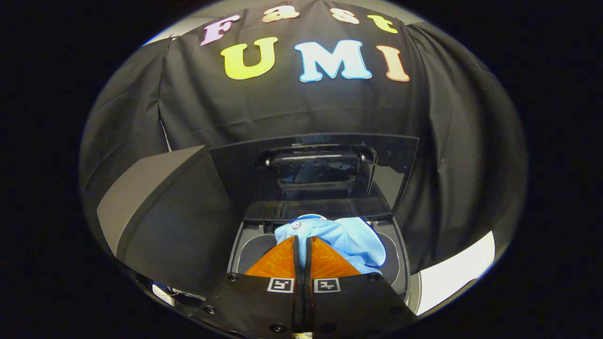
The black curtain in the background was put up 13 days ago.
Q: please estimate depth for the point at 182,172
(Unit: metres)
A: 0.195m.
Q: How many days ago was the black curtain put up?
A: The black curtain was put up 13 days ago.
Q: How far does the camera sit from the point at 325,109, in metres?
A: 0.677m.
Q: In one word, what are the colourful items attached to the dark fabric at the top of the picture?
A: Letters
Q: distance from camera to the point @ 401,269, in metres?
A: 0.199m.
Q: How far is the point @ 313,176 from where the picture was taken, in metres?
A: 0.255m.
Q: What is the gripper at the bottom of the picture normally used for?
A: Grasping and holding objects
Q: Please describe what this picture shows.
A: A fisheye view shows a gripper with orange fingers in front of a light blue cloth item at a dark container with a raised panel, with a black curtain bearing colourful letters behind it.
